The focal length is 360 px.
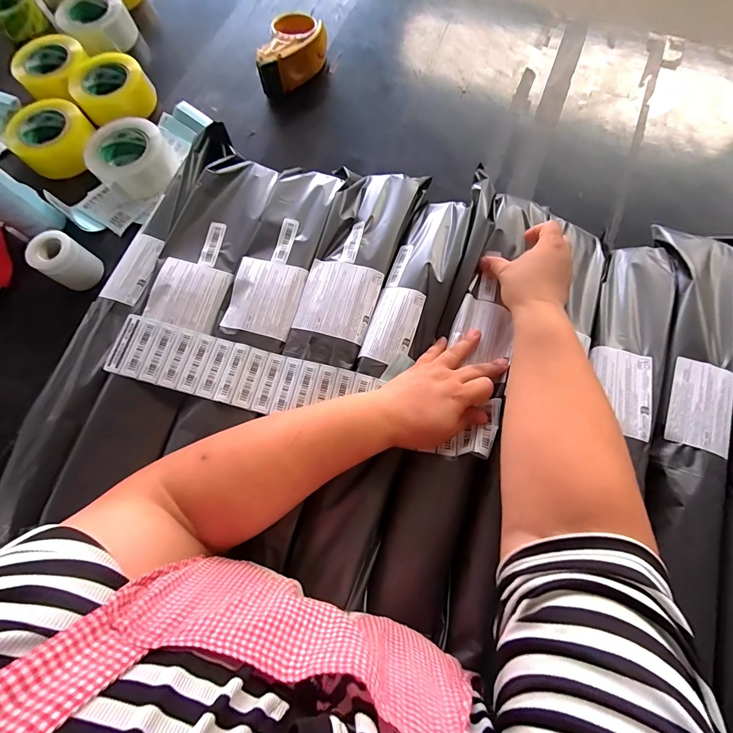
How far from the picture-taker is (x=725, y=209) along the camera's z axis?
54.5cm

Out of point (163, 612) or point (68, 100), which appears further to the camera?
point (68, 100)

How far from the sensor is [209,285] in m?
0.452

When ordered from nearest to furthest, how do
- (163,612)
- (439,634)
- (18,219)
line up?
(163,612)
(439,634)
(18,219)

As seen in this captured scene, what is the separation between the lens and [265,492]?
0.314 meters

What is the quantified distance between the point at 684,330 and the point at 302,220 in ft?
1.612

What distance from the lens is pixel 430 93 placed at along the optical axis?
0.638m

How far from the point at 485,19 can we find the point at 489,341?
2.273ft

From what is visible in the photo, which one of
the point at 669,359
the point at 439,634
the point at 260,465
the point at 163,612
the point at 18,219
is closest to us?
the point at 163,612

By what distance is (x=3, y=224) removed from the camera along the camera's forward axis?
600mm

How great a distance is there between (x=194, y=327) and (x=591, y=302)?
48.6 centimetres

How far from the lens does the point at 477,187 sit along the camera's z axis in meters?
0.475

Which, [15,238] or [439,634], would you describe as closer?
[439,634]

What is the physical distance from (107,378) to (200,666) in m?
0.334

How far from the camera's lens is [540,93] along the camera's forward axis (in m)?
0.624

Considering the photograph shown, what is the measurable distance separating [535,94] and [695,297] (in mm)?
460

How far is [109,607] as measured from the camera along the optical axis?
20.4cm

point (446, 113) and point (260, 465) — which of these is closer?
point (260, 465)

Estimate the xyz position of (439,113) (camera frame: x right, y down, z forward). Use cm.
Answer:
(13.1, -44.9, 62.5)

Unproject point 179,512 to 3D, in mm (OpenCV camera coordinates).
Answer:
(-150, 117, 291)

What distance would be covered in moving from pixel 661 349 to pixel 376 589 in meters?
0.413

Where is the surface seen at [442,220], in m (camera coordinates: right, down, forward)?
(0.104, -0.200, 0.483)

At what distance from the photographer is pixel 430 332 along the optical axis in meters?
0.439
